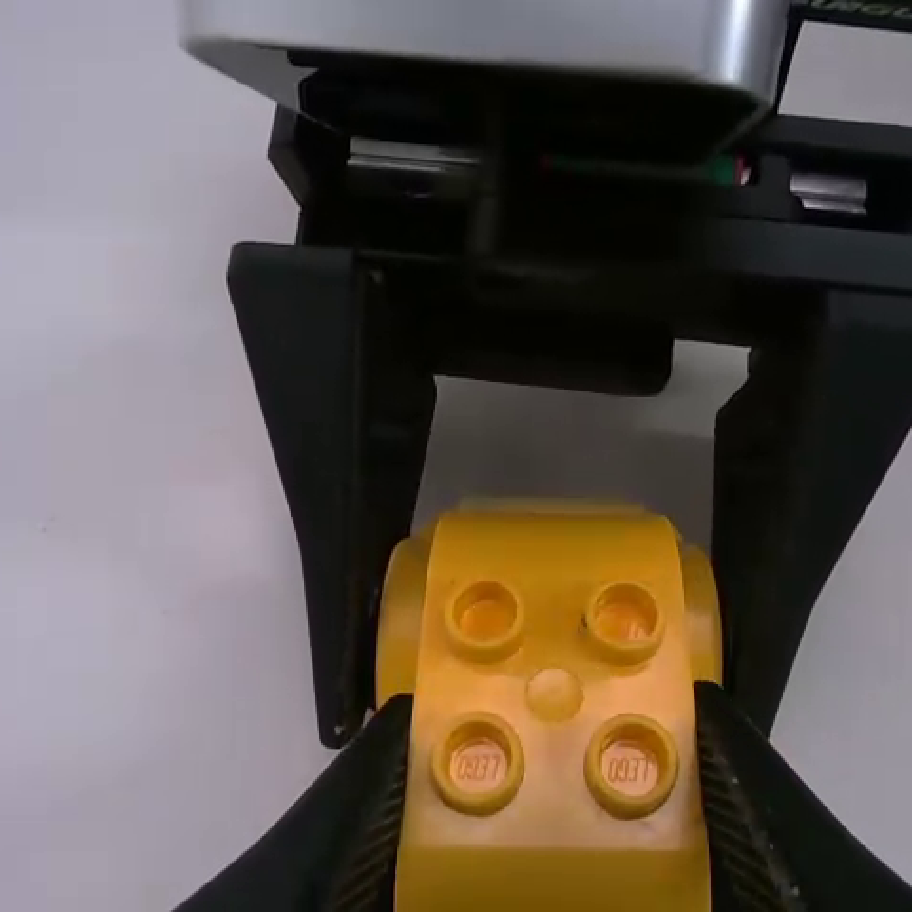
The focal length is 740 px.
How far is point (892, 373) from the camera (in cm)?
9.6
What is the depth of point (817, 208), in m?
0.11
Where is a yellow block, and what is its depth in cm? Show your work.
Pixel: (548, 635)
Edge pixels: (415, 708), (692, 708)
Size in the image = 692 - 415 = 277 px
Real size ≈ 3.2 cm
Distance = focal length × real size / size in the image = 740 × 3.2 / 277 = 8.5 cm
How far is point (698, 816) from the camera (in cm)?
7.8
